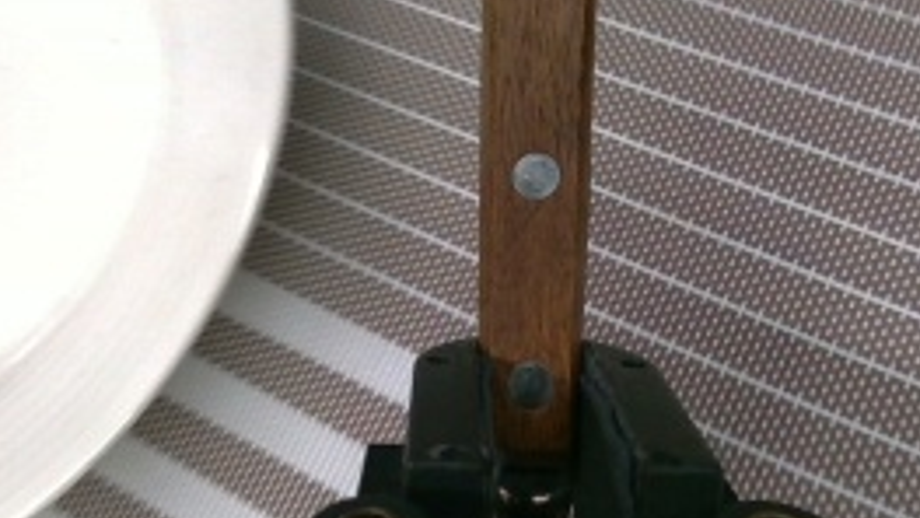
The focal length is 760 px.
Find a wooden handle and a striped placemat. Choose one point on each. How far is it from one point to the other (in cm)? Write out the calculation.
Wooden handle: pixel (561, 78), depth ≈ 8.1 cm
Striped placemat: pixel (865, 75), depth ≈ 16.6 cm
Offset across the image ≈ 8.5 cm
Depth offset = 16.6 − 8.1 = 8.5 cm
Distance = √(offset across the image² + depth offset²) = √(8.5² + 8.5²) = 12.0 cm
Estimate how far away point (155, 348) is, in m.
0.142
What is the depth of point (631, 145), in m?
0.171
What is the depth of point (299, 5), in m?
0.194
